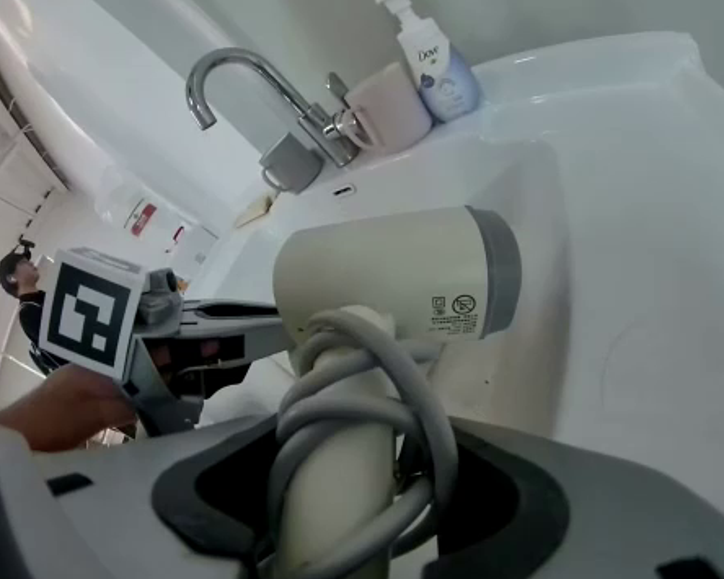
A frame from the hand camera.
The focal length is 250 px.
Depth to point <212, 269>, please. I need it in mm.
604 mm, roughly.

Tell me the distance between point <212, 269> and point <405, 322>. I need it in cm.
Estimated: 65.4 cm.

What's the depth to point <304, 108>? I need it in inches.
Depth: 12.9 in.

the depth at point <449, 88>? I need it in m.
It's roughly 0.230 m from the lens.

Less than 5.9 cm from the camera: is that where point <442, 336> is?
No

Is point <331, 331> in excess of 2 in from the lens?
Yes

